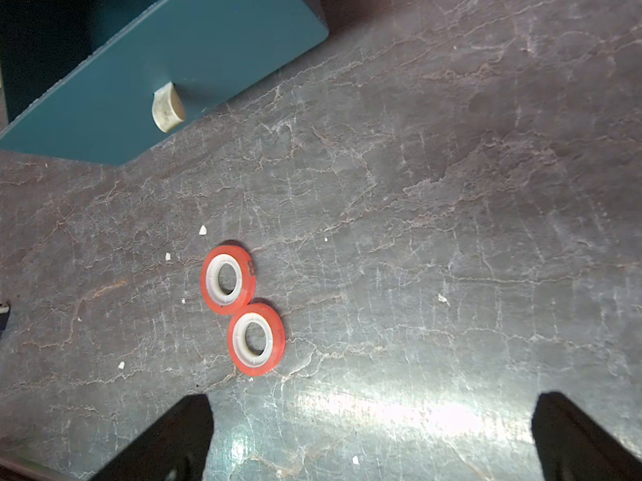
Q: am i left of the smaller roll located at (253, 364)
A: no
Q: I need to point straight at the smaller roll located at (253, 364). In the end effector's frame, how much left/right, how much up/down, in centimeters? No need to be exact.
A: left: 9 cm, down: 14 cm
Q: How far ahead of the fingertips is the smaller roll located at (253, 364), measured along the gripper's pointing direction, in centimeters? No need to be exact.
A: 14 cm
